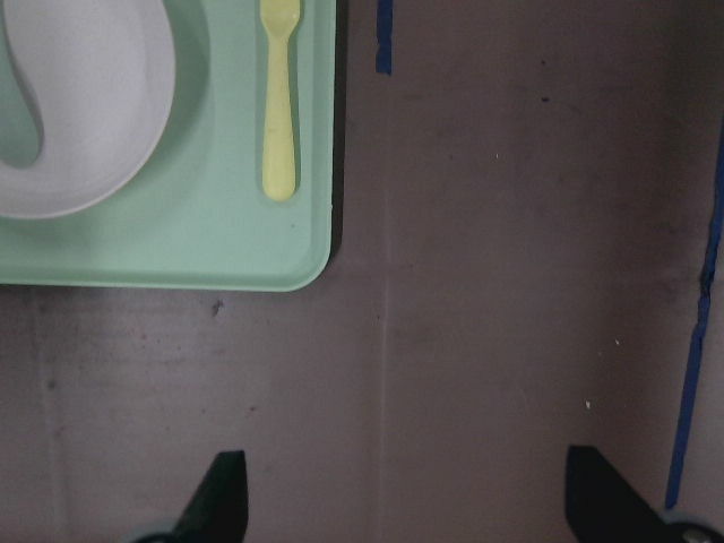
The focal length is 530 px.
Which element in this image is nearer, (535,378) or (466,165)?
(466,165)

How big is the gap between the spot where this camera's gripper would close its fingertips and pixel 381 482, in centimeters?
27.4

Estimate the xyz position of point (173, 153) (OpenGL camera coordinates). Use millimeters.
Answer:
(-127, 81, -353)

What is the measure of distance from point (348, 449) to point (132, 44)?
0.322 meters

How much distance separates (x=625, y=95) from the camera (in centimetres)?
35.2

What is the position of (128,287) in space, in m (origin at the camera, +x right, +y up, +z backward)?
(-0.167, -0.010, -0.374)

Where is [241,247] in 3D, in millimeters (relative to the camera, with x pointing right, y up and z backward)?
(-85, 18, -368)

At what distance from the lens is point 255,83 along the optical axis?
1.135 feet

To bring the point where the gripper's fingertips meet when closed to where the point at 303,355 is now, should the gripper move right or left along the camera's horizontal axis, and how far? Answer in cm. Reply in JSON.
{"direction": "left", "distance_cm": 5.6}

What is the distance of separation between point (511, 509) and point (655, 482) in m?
0.117

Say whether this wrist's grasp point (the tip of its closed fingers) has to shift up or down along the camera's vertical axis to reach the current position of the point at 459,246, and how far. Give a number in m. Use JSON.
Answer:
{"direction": "up", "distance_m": 0.077}

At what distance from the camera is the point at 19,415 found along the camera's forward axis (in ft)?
1.292

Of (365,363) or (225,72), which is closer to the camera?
(225,72)

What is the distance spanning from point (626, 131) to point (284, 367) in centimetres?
29.1

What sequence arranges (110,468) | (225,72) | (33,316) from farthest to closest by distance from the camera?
1. (110,468)
2. (33,316)
3. (225,72)

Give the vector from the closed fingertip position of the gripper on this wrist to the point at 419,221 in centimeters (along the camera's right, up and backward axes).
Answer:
(2.7, 9.4, -20.7)

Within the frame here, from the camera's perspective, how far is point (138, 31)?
0.332 meters

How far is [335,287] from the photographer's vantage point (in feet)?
1.237

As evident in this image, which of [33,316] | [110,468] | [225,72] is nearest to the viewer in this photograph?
[225,72]

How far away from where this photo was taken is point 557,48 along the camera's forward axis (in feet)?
1.131

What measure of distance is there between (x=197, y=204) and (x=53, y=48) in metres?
0.132

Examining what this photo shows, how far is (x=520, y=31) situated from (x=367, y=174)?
136mm

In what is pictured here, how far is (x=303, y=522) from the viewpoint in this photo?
0.419m

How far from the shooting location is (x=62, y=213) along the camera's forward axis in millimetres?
342

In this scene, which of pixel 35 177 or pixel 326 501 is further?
pixel 326 501

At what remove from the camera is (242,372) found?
390mm

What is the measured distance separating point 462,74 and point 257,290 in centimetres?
20.2
